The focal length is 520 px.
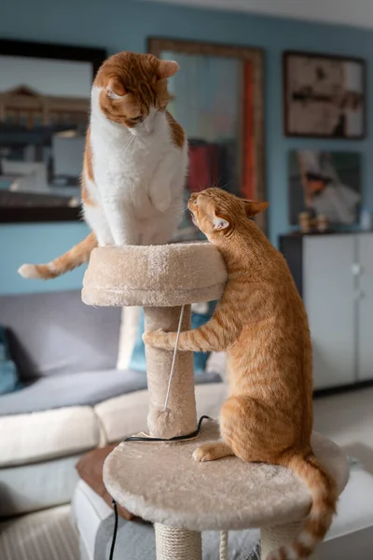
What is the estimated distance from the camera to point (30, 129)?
3.04 m

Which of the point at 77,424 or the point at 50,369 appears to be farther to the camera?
the point at 50,369

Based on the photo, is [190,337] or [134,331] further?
[134,331]

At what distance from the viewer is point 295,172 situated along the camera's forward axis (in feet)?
12.4

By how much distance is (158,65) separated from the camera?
3.45 ft

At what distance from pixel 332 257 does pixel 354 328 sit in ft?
1.81

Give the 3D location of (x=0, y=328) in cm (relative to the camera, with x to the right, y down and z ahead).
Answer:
(-96, 25, 269)

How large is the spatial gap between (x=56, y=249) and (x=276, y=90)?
6.29 ft

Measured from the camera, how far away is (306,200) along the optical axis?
3820 mm

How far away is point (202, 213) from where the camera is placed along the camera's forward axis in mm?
983

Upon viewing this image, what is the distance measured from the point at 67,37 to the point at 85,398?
6.96ft

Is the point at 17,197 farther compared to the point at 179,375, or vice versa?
the point at 17,197

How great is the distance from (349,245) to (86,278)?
2.97 metres

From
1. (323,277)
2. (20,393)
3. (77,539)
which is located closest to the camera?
(77,539)

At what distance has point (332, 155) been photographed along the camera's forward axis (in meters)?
3.88

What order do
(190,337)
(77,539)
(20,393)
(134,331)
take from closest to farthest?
(190,337)
(77,539)
(20,393)
(134,331)

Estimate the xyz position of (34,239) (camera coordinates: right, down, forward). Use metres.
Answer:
(-0.91, -0.24, 3.10)

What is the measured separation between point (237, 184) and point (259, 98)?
2.01 feet

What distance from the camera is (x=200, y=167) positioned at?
3.49 metres

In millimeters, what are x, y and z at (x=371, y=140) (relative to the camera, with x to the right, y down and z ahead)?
(1440, -1084, 4043)

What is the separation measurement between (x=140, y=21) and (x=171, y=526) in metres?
3.13

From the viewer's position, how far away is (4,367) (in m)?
2.49

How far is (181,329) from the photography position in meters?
1.03
